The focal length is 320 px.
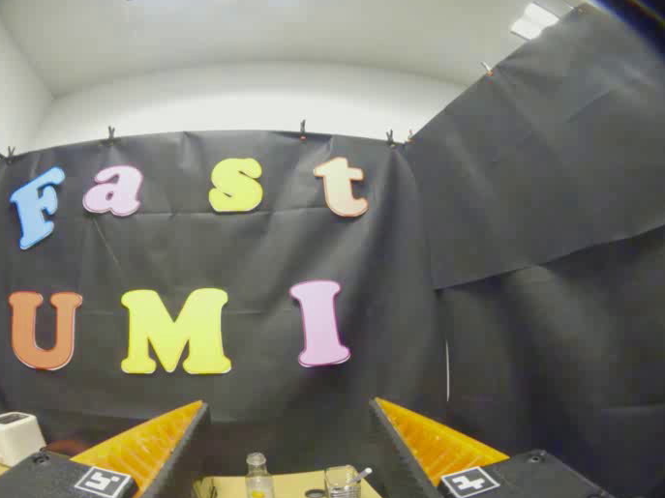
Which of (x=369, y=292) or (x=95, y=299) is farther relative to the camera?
(x=369, y=292)

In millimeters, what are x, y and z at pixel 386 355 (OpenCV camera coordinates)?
(209, 433, 1064)

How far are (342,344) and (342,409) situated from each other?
264mm

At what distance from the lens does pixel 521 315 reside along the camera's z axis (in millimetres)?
841

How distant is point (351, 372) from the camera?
100.5cm

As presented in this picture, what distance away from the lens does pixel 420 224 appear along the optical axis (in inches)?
52.83

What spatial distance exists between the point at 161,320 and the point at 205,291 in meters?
0.190

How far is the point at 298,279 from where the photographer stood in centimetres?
109.0

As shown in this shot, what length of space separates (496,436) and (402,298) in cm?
70.0

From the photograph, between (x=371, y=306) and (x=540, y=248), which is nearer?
(x=540, y=248)

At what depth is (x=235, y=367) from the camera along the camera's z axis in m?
0.889

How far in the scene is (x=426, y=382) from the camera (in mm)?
1046

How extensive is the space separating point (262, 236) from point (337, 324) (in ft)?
1.503

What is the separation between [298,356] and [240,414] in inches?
11.67

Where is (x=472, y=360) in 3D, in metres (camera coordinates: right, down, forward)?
(0.527, 0.433, 0.982)

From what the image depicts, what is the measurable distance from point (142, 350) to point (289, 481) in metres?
0.665

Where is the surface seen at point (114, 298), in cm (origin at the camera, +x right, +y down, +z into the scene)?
(-72.3, 17.0, 83.9)

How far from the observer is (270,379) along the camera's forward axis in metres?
0.908

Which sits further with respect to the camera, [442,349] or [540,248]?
[442,349]

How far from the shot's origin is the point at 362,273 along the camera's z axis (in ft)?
3.780

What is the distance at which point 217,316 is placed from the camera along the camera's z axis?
945 millimetres
